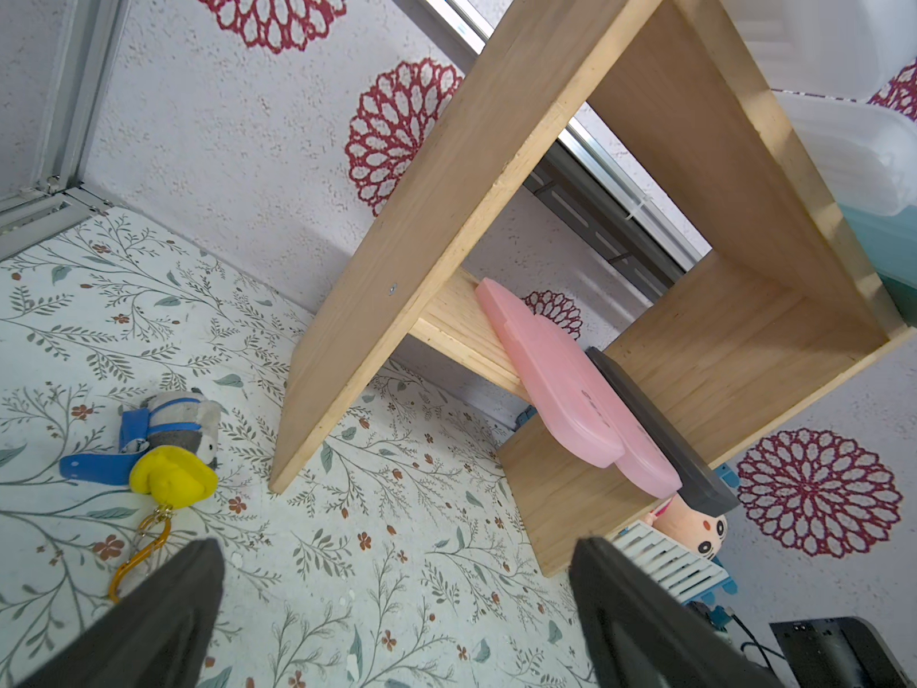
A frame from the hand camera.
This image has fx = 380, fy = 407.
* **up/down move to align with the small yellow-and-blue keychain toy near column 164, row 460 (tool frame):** Down: 11.1 cm.
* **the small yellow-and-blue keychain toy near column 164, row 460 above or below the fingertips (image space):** Above.
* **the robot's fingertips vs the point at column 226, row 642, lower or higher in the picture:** Higher.
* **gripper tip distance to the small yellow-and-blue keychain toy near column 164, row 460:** 25.7 cm.
